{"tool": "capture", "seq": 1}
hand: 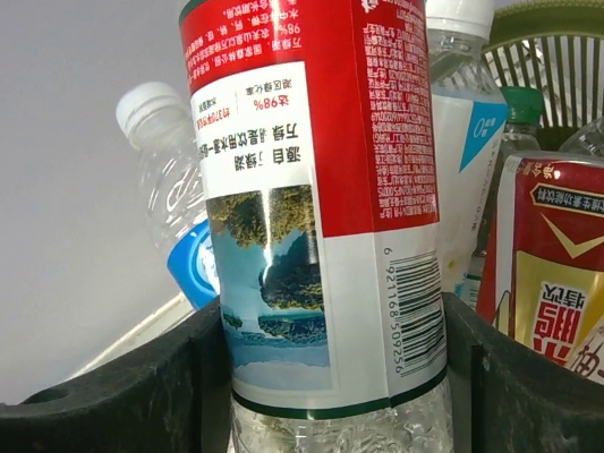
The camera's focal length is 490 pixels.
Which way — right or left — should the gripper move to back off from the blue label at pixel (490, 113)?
left
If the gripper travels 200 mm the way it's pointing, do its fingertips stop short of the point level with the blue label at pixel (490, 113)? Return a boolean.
false
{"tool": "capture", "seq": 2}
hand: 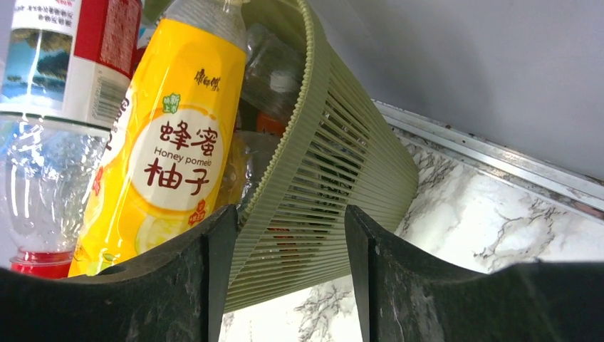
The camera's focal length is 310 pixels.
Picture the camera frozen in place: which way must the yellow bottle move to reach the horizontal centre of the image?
right
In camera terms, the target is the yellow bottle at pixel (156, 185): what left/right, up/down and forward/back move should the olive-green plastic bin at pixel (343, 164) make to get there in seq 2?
109 mm to the left / 14 mm down / 71 mm back
